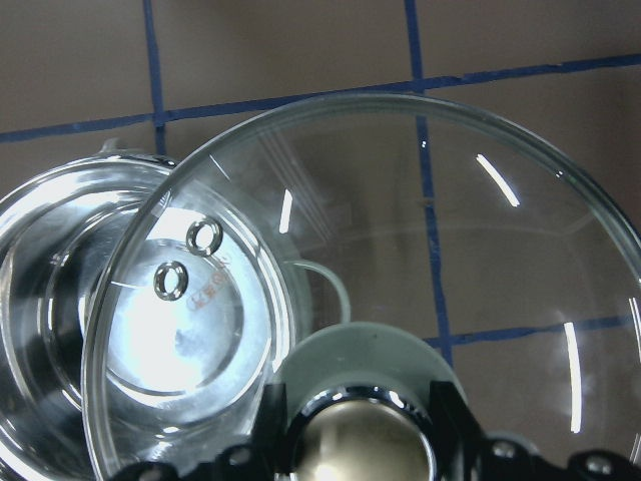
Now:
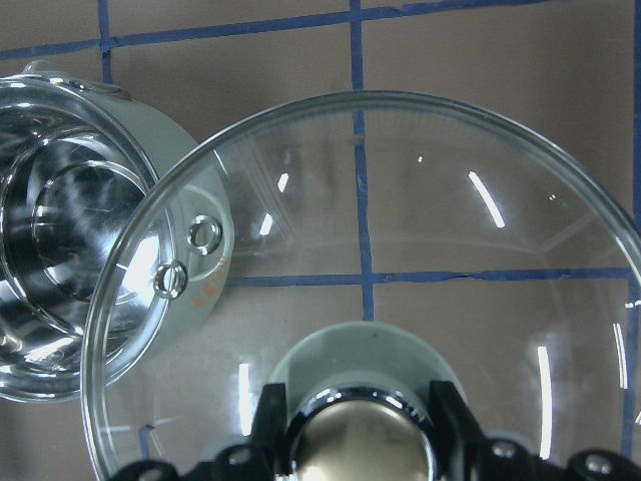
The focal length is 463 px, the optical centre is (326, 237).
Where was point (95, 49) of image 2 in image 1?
[148, 124]
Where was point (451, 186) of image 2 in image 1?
[524, 244]
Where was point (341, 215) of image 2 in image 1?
[415, 279]
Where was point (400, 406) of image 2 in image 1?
moved
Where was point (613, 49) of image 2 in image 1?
out of view
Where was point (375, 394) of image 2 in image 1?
moved
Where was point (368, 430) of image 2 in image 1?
moved
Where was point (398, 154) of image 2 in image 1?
[472, 215]
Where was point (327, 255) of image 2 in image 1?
[402, 320]
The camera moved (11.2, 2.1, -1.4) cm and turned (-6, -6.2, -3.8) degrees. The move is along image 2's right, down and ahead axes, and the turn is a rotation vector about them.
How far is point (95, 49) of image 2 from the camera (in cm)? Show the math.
Match in image 1: (148, 124)
Lens distortion: small
With the camera's turn undone = (148, 124) rotated by (6, 6.2, 3.8) degrees = (208, 66)
Shift in x = 208 - 95 = 113 px
Pixels from centre = 208 - 326 = -118 px
Depth = (focal length * move right - pixels from centre * move ahead) / shift = (463 * 11.2 - (-118) * (-1.4)) / 113 = (5185.6 - 165.2) / 113 = 5020.4 / 113 = 44.4 cm
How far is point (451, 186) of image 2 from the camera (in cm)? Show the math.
Match in image 1: (524, 244)
Lens distortion: small
With the camera's turn undone = (524, 244) rotated by (6, 6.2, 3.8) degrees = (588, 210)
Shift in x = 588 - 451 = 137 px
Pixels from centre = 588 - 326 = 262 px
Depth = (focal length * move right - pixels from centre * move ahead) / shift = (463 * 11.2 - 262 * (-1.4)) / 137 = (5185.6 - (-366.8)) / 137 = 5552.4 / 137 = 40.5 cm
